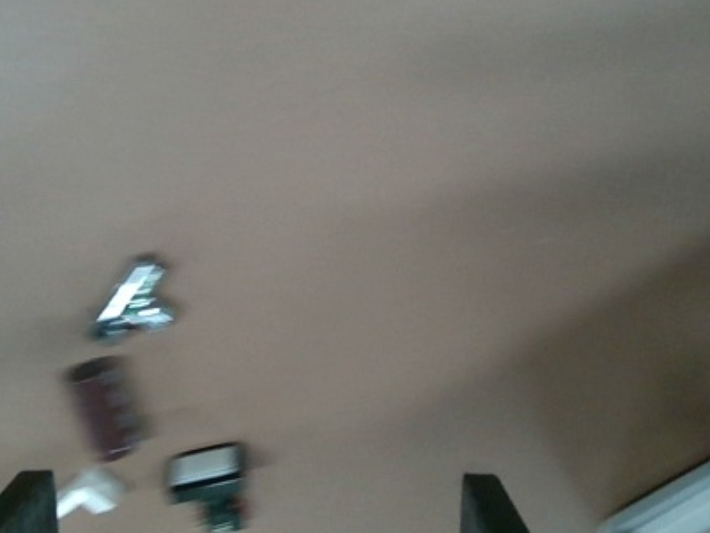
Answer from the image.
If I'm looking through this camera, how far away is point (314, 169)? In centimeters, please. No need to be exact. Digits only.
41
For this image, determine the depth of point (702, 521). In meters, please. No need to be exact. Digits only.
0.49
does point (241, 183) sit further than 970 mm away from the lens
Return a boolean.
False
